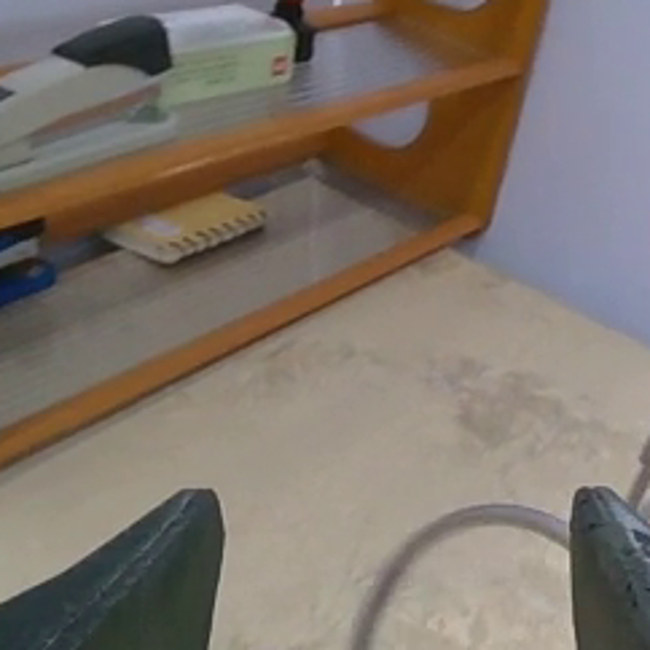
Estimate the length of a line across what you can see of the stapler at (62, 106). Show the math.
True size ≈ 5.4 cm
Edge pixels: (47, 57), (80, 164)
Size in the image = √((80 − 47)² + (164 − 57)²) = 112 px
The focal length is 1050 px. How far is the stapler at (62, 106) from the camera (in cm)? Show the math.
Depth = focal length × true size ÷ size in the image = 1050 × 5.4 ÷ 112 = 50.6 cm
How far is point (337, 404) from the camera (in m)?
0.647
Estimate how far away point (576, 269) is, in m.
0.838
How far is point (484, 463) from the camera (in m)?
0.626
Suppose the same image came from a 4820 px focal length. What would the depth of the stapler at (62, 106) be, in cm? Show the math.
Depth = focal length × true size ÷ size in the image = 4820 × 5.4 ÷ 112 = 232.4 cm
